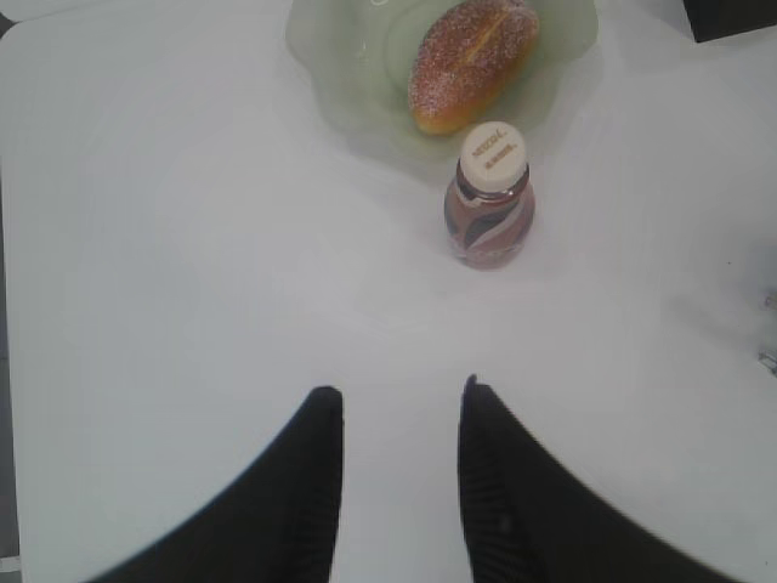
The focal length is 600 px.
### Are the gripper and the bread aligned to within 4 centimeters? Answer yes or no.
No.

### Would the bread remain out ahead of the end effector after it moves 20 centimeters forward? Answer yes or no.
Yes.

